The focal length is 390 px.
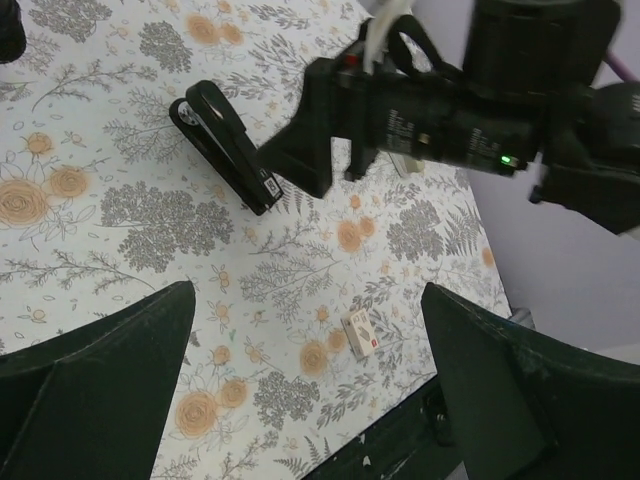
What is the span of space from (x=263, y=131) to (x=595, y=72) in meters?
0.356

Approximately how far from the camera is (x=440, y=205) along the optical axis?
69.8 centimetres

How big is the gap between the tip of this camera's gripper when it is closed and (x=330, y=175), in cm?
16.6

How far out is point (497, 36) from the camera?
20.2cm

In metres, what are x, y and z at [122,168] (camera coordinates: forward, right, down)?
(0.373, -0.181, -0.072)

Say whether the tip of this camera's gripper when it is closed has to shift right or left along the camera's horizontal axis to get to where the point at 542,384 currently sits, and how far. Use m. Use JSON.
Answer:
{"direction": "right", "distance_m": 0.045}

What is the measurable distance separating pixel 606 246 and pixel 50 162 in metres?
0.818

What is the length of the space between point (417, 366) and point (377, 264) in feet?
0.524

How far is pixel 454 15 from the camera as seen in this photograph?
78.2 centimetres

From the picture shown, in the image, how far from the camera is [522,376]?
0.080 meters

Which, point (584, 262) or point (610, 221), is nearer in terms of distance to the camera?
point (610, 221)

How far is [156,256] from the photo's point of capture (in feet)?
1.229

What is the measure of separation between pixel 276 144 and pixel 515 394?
0.263 metres

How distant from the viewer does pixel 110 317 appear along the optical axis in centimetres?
10.4

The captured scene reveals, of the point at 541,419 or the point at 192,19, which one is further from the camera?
the point at 192,19

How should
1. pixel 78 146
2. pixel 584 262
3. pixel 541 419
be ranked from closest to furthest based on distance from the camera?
pixel 541 419 → pixel 78 146 → pixel 584 262

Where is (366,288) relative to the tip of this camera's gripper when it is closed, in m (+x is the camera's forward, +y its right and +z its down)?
(0.388, 0.076, 0.043)

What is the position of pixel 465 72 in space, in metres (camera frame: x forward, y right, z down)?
(0.231, 0.091, -0.102)

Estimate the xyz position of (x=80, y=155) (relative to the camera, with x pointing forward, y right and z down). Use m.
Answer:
(0.353, -0.210, -0.080)

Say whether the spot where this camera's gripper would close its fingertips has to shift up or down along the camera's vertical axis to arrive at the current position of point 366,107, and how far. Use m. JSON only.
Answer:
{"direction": "up", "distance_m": 0.109}

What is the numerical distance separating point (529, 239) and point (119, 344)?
0.825 m

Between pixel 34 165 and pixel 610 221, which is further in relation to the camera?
pixel 34 165

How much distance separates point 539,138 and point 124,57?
39.0 centimetres

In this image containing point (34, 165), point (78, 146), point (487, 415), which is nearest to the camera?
point (487, 415)

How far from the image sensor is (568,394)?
65 mm

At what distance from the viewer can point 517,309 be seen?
804 mm

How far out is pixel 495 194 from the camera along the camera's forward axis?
0.791 m
